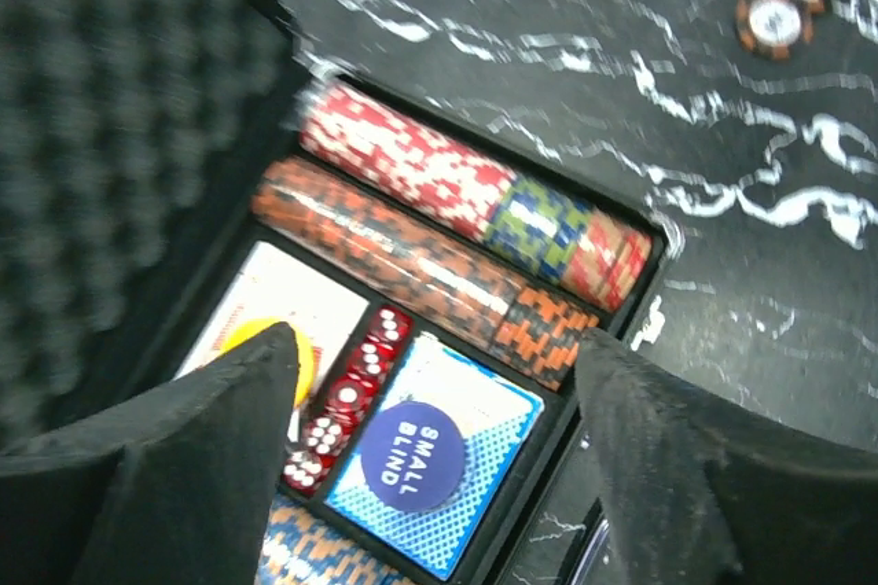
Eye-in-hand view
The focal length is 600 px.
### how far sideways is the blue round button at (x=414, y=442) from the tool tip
left 0.5 inches

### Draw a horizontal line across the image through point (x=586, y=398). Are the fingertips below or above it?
above

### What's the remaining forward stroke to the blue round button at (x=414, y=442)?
roughly 1.0 inches

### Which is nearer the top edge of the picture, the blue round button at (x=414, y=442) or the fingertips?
the fingertips

